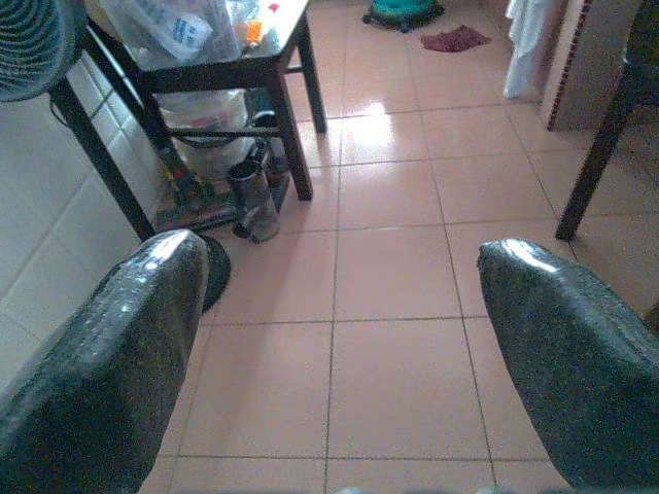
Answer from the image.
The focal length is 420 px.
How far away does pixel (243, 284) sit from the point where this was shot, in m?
1.026
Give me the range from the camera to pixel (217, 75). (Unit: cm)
92.3
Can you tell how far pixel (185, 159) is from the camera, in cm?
117.9
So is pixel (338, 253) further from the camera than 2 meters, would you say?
nope
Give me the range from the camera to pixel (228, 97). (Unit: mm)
1104
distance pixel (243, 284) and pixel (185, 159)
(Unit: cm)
42.1
